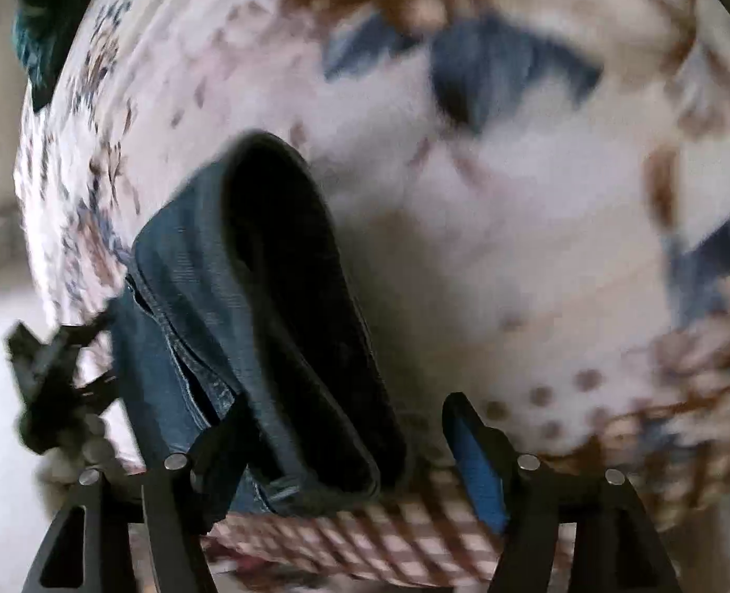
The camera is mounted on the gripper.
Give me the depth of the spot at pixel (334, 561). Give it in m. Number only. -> 0.205
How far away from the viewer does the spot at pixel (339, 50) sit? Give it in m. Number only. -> 0.097
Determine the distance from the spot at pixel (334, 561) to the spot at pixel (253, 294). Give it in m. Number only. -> 0.258
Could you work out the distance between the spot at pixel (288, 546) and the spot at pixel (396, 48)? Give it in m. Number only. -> 0.368
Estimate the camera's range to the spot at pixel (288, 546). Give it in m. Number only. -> 0.235
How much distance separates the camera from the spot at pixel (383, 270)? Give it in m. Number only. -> 0.122
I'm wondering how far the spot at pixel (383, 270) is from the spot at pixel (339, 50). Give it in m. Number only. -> 0.090
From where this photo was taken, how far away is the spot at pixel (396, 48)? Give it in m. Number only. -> 0.089
